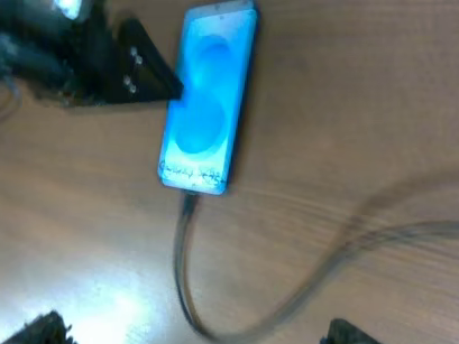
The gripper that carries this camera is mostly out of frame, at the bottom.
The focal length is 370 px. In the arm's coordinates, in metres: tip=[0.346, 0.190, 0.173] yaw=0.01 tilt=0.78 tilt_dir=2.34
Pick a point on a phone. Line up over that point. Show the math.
Phone: at (220, 24)
Where the gripper would land: (352, 276)
Gap right in the image ~ -0.098 m
Gap up in the image ~ 0.209 m
Image right, in the arm's axes = (cos(yaw), sin(yaw)) = (cos(0.01), sin(0.01)) = (1.000, 0.010)
Image up, in the arm's axes = (-sin(yaw), cos(yaw)) = (-0.010, 1.000)
Move = gap right * image right + gap up * image up = -0.098 * (1.000, 0.010) + 0.209 * (-0.010, 1.000) = (-0.100, 0.208) m
Goal = tip + move = (0.346, 0.190) + (-0.100, 0.208) = (0.246, 0.398) m
Distance to move = sqrt((-0.100)**2 + 0.208**2) = 0.231 m
Lined up before the move (within 0.02 m)? 0.231 >= 0.02, so no
